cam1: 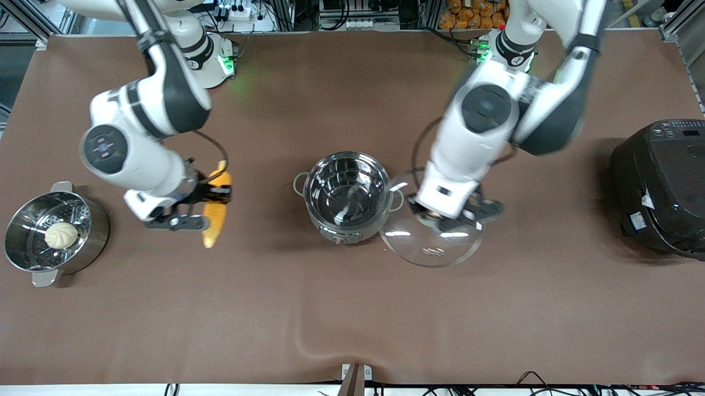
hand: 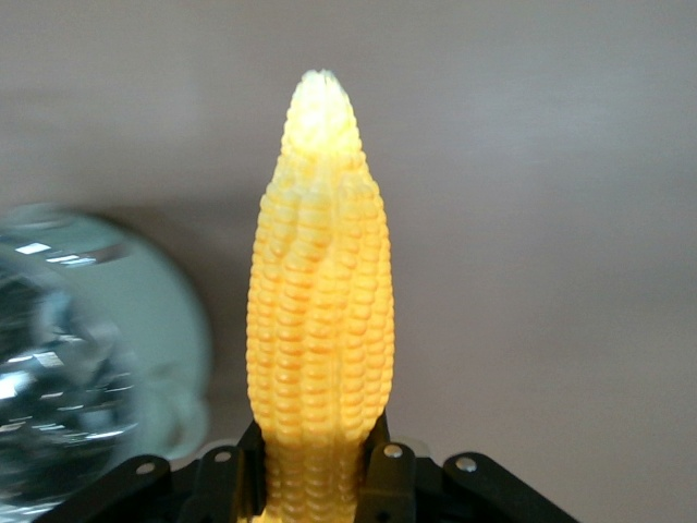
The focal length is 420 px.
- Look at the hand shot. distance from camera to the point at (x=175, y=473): 11.4 cm.
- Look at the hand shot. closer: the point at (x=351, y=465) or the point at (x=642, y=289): The point at (x=351, y=465).
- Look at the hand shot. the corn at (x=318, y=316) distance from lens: 10.9 cm.
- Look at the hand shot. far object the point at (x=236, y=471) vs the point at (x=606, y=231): The point at (x=606, y=231).
